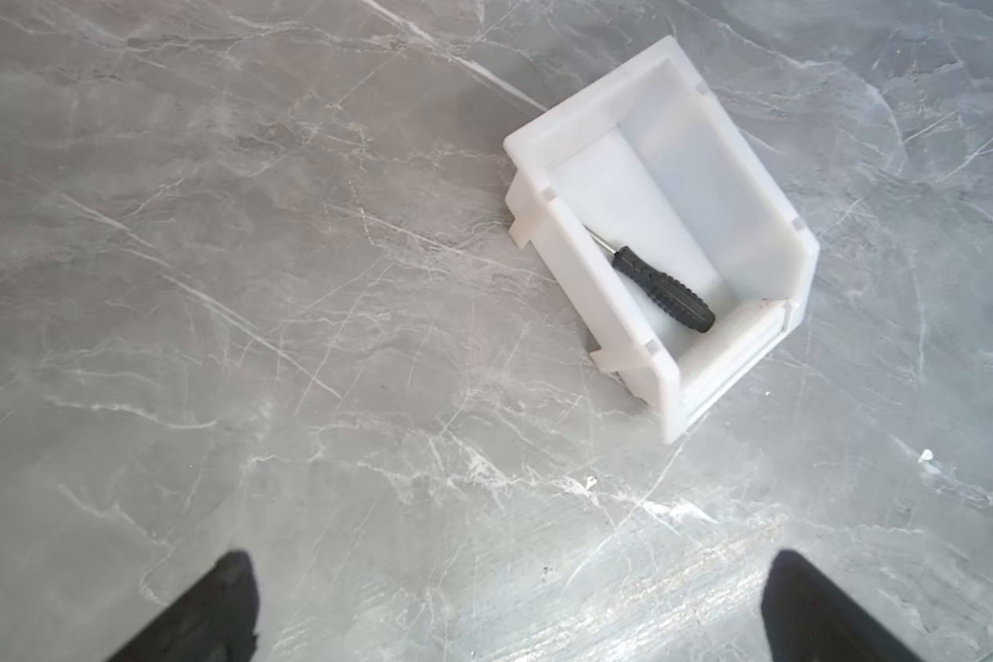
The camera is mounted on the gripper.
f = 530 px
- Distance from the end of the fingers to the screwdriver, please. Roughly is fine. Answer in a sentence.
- From the fingertips, the distance to the screwdriver comes to 26cm.
